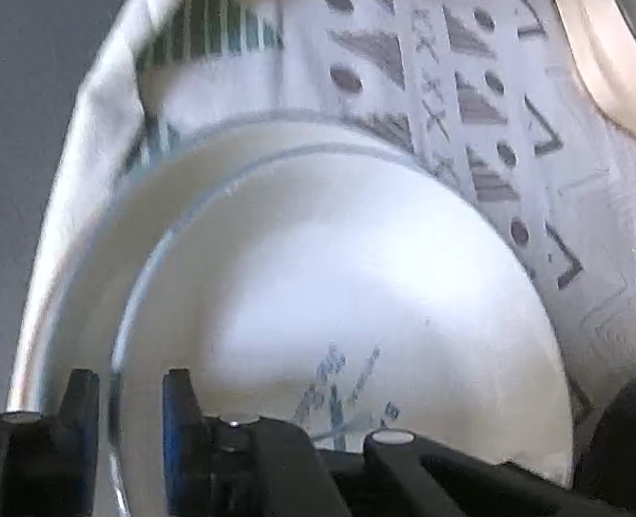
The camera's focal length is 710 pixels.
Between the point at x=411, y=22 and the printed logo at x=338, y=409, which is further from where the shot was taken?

The point at x=411, y=22

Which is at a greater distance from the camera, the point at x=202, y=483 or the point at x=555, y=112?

The point at x=555, y=112

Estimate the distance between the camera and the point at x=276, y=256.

22 cm

